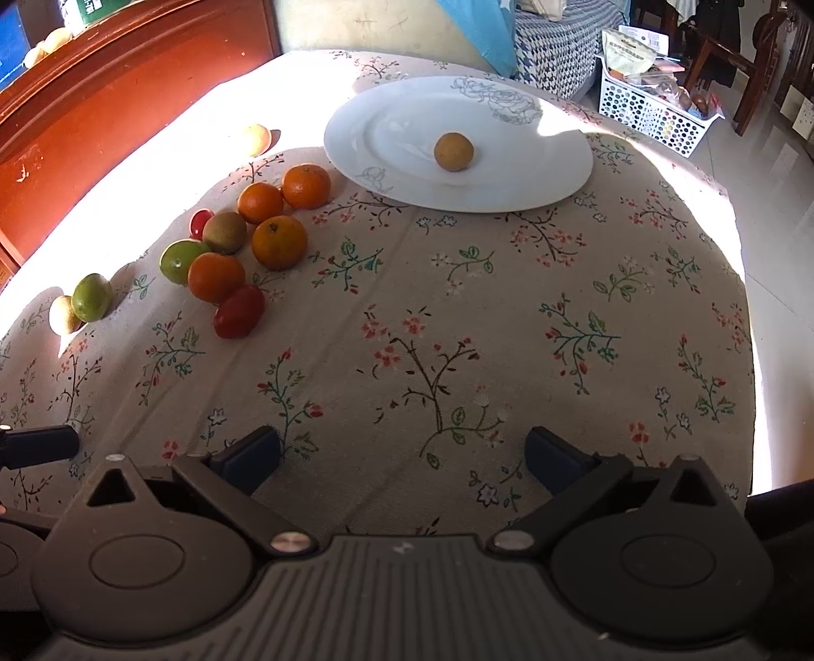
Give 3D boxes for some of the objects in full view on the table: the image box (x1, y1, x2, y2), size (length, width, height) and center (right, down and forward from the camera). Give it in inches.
red cherry tomato: [214, 285, 265, 339], [1.2, 0.6, 0.6], [-3.2, -0.3, 7.0] in

